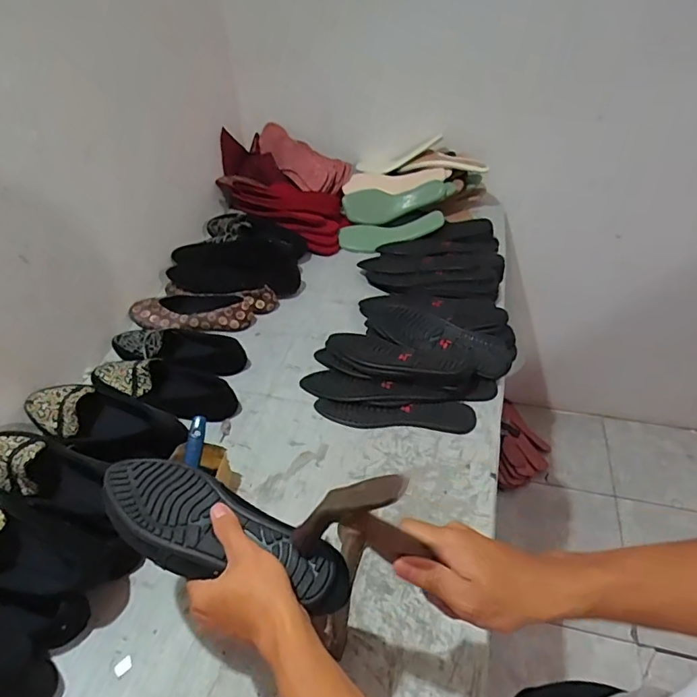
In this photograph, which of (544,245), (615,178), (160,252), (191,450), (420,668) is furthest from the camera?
(544,245)

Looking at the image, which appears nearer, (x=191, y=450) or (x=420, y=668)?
(x=420, y=668)

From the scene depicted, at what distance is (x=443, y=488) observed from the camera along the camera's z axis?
2.234 feet

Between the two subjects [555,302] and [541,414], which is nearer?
[555,302]

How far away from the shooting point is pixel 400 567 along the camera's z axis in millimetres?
375

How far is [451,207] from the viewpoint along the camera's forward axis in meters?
1.24

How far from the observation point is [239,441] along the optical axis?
30.04 inches

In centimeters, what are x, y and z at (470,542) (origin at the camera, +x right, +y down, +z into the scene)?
(9.5, 15.0, 39.0)

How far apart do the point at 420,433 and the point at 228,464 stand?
281 millimetres

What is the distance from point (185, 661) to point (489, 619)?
1.188 ft

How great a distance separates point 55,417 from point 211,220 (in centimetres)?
62.2

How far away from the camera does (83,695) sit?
52.0 centimetres

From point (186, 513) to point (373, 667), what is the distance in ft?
0.87

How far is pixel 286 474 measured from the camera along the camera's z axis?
28.01 inches

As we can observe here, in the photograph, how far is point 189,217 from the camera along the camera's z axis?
45.08 inches

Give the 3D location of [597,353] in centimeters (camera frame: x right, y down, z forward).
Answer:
(83.0, 1.7, 167.5)

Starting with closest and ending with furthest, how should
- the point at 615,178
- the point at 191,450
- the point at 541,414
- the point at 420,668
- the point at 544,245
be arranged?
the point at 420,668 → the point at 191,450 → the point at 615,178 → the point at 544,245 → the point at 541,414

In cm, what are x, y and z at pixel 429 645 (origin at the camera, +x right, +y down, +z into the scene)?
(8.7, 31.7, 53.7)

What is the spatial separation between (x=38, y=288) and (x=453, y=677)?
29.47 inches

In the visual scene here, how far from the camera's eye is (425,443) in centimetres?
74.0

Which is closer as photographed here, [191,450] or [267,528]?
[267,528]

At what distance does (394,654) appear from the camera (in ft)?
1.75

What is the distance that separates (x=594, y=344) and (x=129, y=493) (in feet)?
5.17
